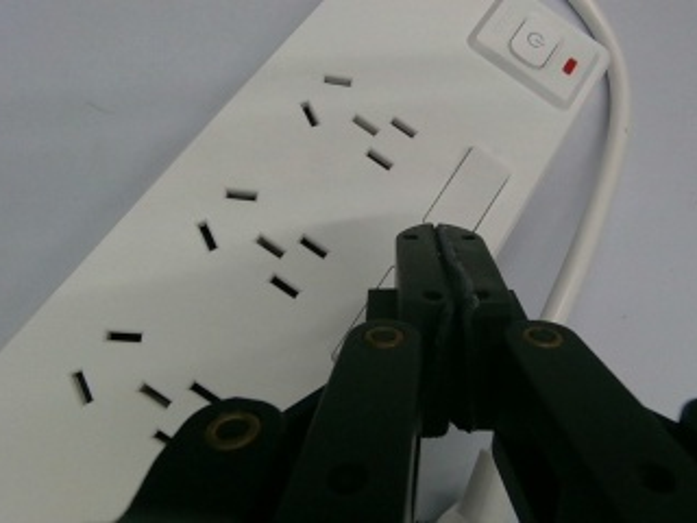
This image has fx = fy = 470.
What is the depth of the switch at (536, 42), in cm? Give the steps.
True span ~ 1.3 cm
Edges: (519, 31), (552, 53)
Apparent span = sqrt((552 - 519)**2 + (53 - 31)**2) = 40 px
Distance from the camera = focal length * true span / apparent span = 470 * 1.3 / 40 = 15.3 cm
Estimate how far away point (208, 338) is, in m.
0.114
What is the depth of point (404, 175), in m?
0.134
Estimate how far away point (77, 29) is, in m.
0.150
